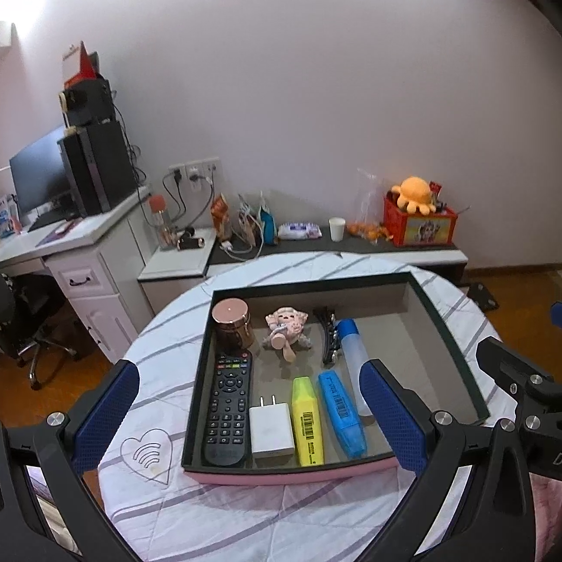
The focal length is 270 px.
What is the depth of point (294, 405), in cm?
24.6
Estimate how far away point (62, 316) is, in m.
1.596
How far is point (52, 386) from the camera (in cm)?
112.6
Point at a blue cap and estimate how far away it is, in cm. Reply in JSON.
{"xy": [345, 327], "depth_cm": 30.8}
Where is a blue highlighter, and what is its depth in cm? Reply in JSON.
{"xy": [340, 408], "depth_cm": 23.1}
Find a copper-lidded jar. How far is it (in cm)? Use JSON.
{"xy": [230, 313], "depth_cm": 31.8}
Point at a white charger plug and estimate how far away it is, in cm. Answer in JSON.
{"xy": [269, 422], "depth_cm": 22.8}
